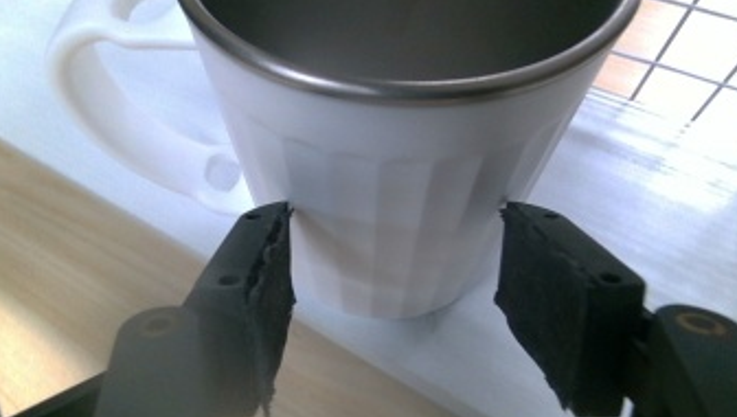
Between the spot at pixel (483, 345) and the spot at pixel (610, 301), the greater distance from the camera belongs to the spot at pixel (483, 345).
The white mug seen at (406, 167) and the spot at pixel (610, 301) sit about 1.6 inches from each other.
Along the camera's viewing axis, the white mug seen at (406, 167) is 3.6 inches out.
